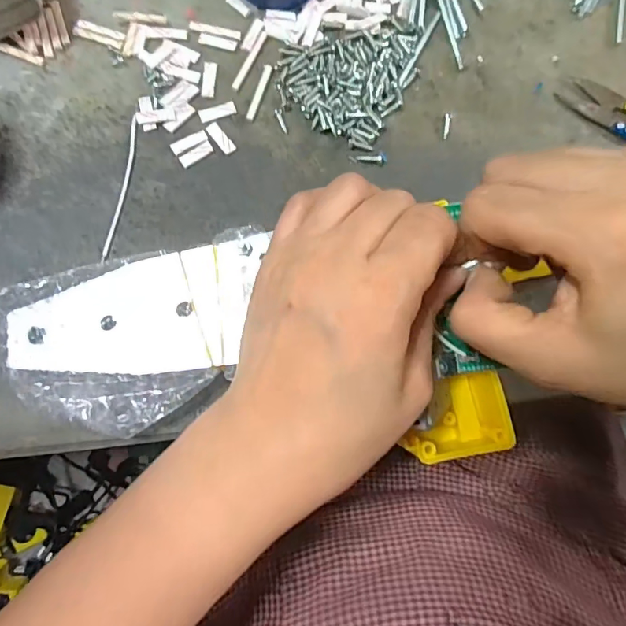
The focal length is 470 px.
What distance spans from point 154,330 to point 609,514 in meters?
0.38

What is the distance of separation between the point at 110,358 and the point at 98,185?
9.8 centimetres

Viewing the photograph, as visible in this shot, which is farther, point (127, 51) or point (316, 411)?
point (127, 51)

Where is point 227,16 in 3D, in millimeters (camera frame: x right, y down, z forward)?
(-52, -180, 260)

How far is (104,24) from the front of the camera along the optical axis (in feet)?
0.82

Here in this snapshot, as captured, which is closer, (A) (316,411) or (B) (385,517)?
(A) (316,411)

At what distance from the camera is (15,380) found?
0.687 ft

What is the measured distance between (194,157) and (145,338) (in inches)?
4.14

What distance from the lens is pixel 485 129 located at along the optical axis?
10.84 inches

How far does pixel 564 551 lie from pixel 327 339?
1.064 ft

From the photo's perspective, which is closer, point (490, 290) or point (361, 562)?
point (490, 290)

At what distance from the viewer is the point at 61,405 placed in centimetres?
21.1

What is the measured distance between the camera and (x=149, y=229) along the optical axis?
0.24m

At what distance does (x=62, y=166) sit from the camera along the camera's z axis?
239 mm

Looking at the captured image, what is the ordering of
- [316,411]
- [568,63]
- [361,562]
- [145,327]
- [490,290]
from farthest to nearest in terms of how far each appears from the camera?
[361,562], [568,63], [145,327], [490,290], [316,411]

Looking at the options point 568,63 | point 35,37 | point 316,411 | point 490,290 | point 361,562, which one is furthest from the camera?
point 361,562

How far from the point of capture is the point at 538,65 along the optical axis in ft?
0.93

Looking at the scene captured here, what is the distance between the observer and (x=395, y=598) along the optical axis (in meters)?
0.32

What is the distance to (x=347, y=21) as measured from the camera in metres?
0.27

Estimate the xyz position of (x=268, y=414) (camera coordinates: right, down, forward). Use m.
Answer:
(-0.016, 0.033, 0.165)

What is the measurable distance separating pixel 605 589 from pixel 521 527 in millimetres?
56

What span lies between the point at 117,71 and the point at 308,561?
13.30 inches

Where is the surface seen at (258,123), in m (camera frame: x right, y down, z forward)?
(-0.032, -0.111, 0.257)
